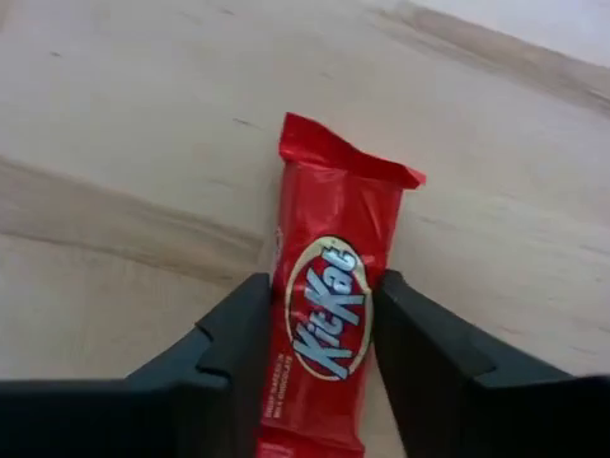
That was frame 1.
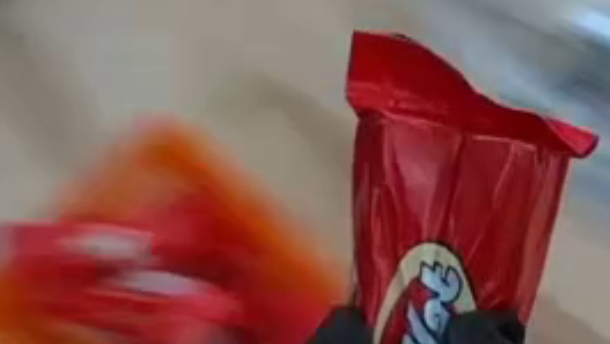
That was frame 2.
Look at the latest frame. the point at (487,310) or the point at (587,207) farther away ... The point at (587,207)
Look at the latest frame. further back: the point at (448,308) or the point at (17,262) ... The point at (17,262)
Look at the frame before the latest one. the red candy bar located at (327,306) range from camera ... 10cm
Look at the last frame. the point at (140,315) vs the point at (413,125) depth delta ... 17cm
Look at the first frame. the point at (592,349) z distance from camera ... 13cm
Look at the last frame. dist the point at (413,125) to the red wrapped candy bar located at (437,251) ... 2cm
